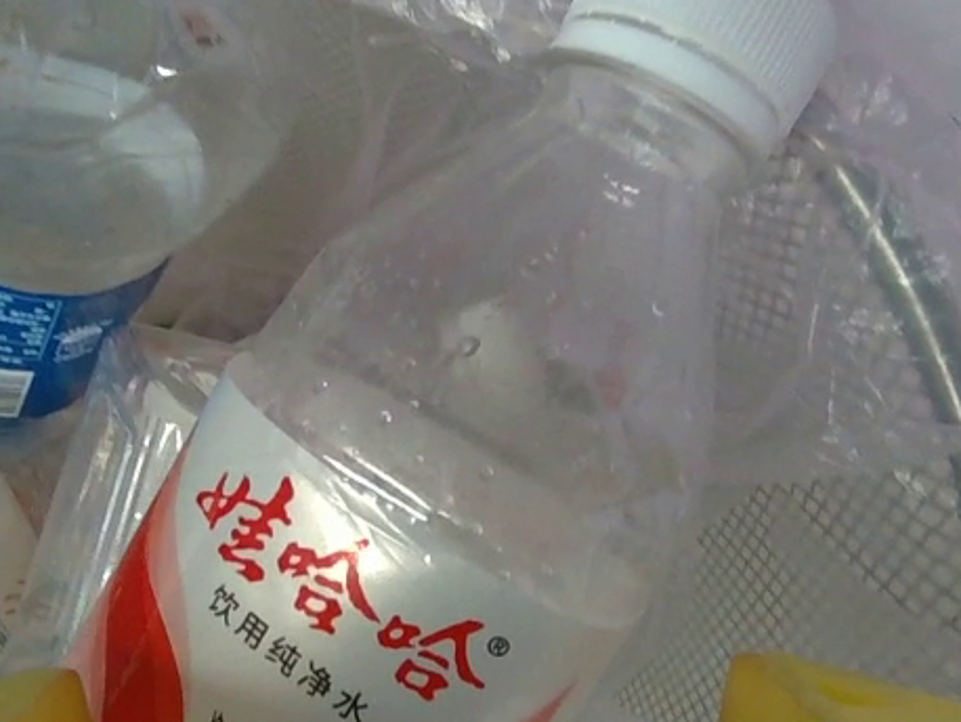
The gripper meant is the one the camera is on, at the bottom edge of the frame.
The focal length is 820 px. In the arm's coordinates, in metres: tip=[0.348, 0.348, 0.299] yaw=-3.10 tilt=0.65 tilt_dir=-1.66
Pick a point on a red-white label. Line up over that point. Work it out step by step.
Red-white label: pixel (426, 548)
Going straight down, the gripper lands at: (405, 701)
Error right in the picture ≈ 0.002 m
Error up in the picture ≈ 0.017 m
Picture right, in the arm's axes = (cos(yaw), sin(yaw)) = (cos(-3.10), sin(-3.10)) = (-0.999, -0.042)
Picture up, in the arm's axes = (-sin(yaw), cos(yaw)) = (0.042, -0.999)
Move = error right * picture right + error up * picture up = 0.002 * (-0.999, -0.042) + 0.017 * (0.042, -0.999) = (-0.001, -0.017) m
Target = tip + move = (0.348, 0.348) + (-0.001, -0.017) = (0.347, 0.331) m
Length of the move = sqrt((-0.001)^2 + (-0.017)^2) = 0.017 m
Already lined up (within 0.02 m)? 0.017 < 0.02, so yes
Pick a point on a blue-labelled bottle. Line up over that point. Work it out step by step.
Blue-labelled bottle: pixel (5, 255)
Going straight down, the gripper lands at: (405, 701)
Error right in the picture ≈ -0.064 m
Error up in the picture ≈ 0.069 m
Picture right, in the arm's axes = (cos(yaw), sin(yaw)) = (cos(-3.10), sin(-3.10)) = (-0.999, -0.042)
Picture up, in the arm's axes = (-sin(yaw), cos(yaw)) = (0.042, -0.999)
Move = error right * picture right + error up * picture up = -0.064 * (-0.999, -0.042) + 0.069 * (0.042, -0.999) = (0.067, -0.066) m
Target = tip + move = (0.348, 0.348) + (0.067, -0.066) = (0.415, 0.282) m
Length of the move = sqrt(0.067^2 + (-0.066)^2) = 0.094 m
Already lined up (within 0.02 m)? 0.094 >= 0.02, so no
